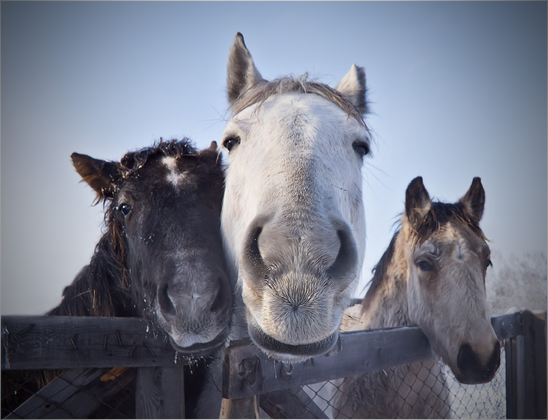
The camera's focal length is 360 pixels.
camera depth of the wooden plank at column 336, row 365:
863 millimeters.
